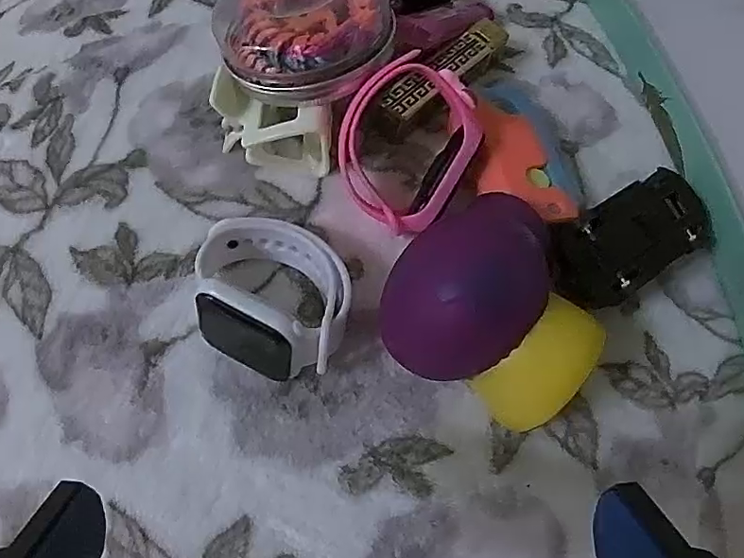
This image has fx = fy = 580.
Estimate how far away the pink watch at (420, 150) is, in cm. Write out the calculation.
Physical size ≈ 4.9 cm
Opposite edges: (349, 104), (461, 177)
Size in the image = √((461 − 349)² + (177 − 104)²) = 134 px
Depth = focal length × physical size / size in the image = 580 × 4.9 / 134 = 21.2 cm
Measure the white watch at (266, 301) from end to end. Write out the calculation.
Physical size ≈ 5.2 cm
Opposite edges: (237, 360), (303, 228)
Size in the image = √((303 − 237)² + (360 − 228)²) = 148 px
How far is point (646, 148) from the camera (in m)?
0.24
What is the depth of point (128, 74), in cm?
25.9
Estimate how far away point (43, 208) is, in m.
0.23
